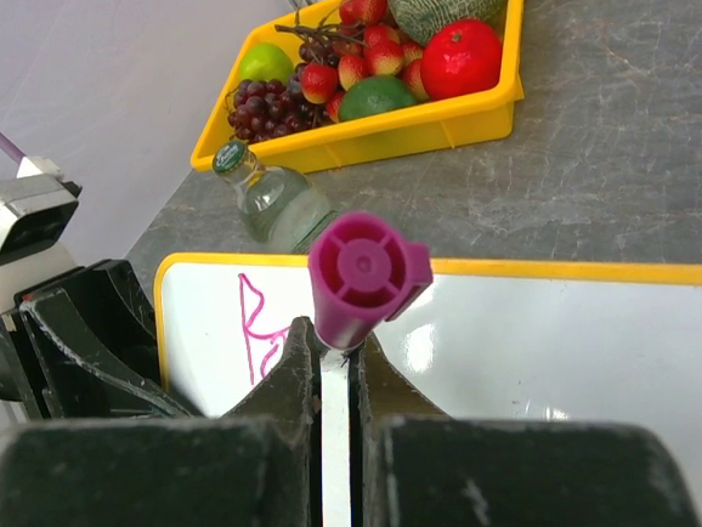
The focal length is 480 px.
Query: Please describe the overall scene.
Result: A gripper holds a magenta marker above a yellow-edged whiteboard that bears some pink handwriting. Behind the board, a clear glass bottle and a yellow basket of fruit rest on a grey, marbled surface. Part of another black and white mechanical device is visible at the left.
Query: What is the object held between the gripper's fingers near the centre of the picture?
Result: It is a magenta marker, seen from its end.
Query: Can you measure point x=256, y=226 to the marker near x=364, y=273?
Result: The estimated distance from the marker near x=364, y=273 to point x=256, y=226 is 29.9 centimetres.
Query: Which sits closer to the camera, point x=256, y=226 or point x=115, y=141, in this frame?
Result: Measured from the camera, the closer of point x=256, y=226 and point x=115, y=141 is point x=256, y=226.
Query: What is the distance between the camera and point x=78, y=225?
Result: Point x=78, y=225 appears at a camera distance of 66.1 centimetres.
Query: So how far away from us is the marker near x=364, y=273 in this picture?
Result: From the lens, the marker near x=364, y=273 is about 6.3 centimetres away.
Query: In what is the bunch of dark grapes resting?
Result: In the yellow basket.
